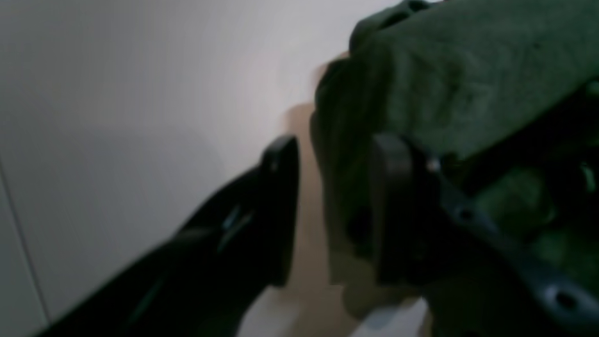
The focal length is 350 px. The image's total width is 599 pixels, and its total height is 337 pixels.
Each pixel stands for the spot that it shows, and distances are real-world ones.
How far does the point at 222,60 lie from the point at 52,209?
0.13m

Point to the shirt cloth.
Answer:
[494,56]

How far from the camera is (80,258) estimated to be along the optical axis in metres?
0.17

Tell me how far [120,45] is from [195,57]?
0.147ft

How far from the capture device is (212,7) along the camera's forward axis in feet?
0.88

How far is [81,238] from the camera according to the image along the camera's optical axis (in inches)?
7.04

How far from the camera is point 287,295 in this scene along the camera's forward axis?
17.3 cm

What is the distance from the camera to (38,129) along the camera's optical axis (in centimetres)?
20.6

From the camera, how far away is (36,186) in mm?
190

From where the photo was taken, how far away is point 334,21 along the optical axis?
0.28 m

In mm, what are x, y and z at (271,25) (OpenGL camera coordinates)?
(-19, 104, -269)

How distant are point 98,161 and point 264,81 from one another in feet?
0.35

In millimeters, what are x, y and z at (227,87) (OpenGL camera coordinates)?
(-45, 51, -235)

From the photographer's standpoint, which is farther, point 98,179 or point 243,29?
point 243,29

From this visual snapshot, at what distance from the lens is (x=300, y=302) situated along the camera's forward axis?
0.17 meters

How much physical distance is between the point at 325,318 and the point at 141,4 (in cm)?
24.0

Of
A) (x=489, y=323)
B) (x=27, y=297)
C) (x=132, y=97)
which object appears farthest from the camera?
(x=132, y=97)

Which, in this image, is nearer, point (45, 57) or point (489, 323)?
point (489, 323)
